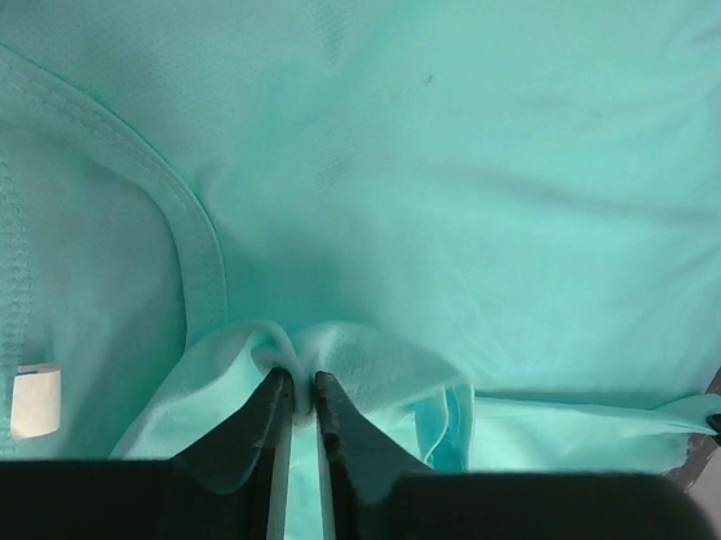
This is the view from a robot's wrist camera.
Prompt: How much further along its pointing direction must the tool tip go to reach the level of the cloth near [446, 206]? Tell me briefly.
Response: The approach depth from the fingertips to the cloth near [446, 206] is about 9.2 cm.

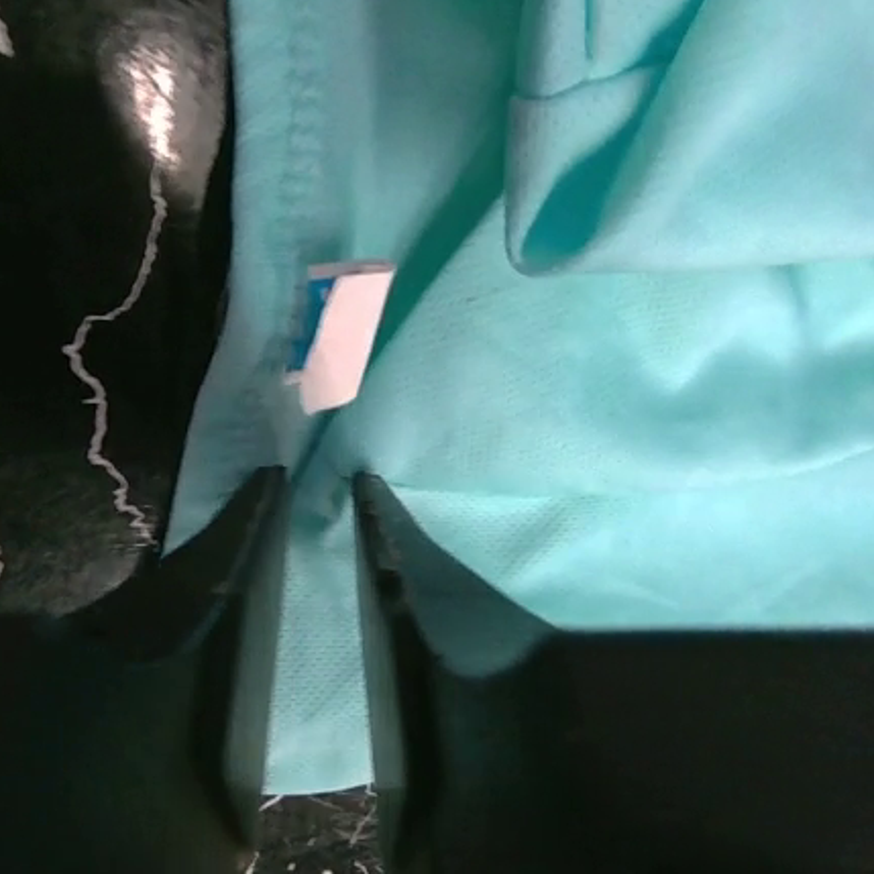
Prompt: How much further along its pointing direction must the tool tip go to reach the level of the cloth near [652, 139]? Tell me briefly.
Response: The approach depth from the fingertips to the cloth near [652, 139] is about 0.8 cm.

